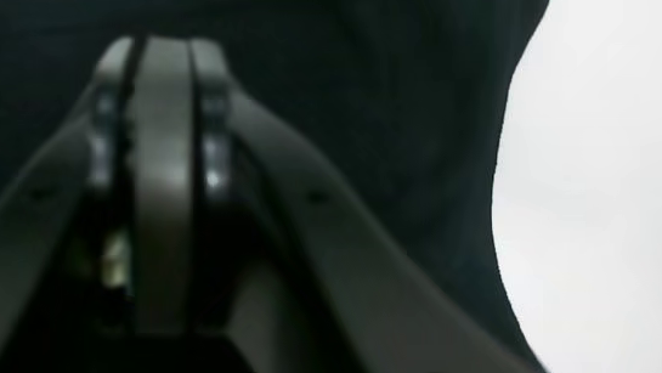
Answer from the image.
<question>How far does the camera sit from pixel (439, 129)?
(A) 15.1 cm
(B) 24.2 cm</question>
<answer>B</answer>
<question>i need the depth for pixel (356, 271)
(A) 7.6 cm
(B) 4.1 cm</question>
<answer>A</answer>
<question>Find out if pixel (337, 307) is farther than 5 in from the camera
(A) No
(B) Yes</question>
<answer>A</answer>
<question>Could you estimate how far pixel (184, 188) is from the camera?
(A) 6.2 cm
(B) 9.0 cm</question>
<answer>B</answer>
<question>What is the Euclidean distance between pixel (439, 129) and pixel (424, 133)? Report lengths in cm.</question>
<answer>0.6 cm.</answer>
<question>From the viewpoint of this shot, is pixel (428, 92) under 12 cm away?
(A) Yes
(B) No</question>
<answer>B</answer>
